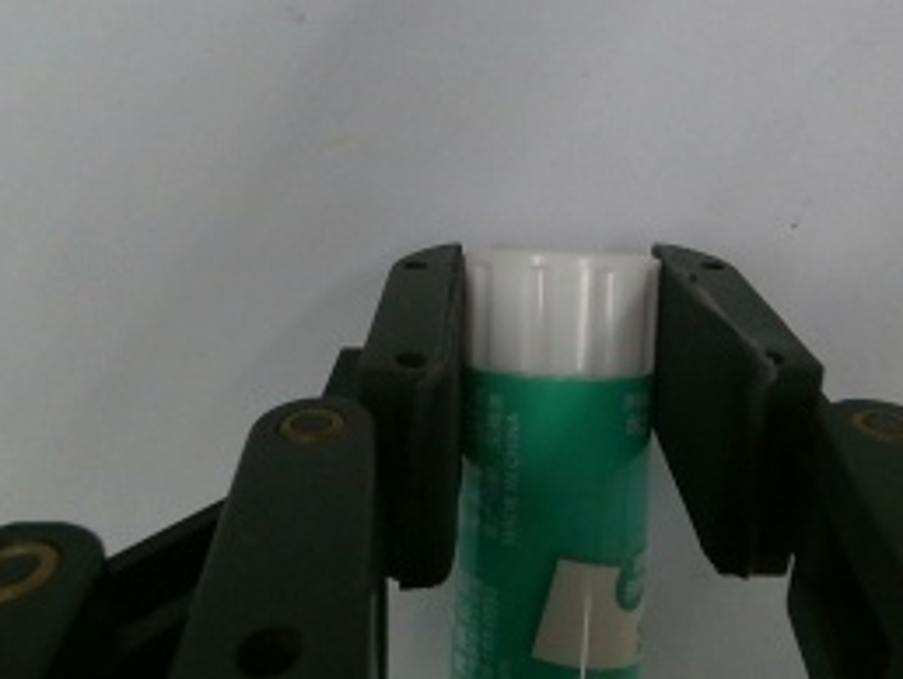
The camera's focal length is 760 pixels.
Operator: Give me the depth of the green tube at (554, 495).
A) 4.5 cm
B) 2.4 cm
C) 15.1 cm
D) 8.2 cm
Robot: D
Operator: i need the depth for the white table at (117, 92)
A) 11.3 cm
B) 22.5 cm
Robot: A
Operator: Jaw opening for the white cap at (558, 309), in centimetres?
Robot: 1.3 cm.
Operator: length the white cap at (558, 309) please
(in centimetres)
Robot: 2.1 cm.
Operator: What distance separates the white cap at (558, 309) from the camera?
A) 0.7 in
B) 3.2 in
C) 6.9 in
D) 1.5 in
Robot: B
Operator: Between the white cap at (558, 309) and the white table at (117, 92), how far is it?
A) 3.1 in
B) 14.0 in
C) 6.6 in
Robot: A
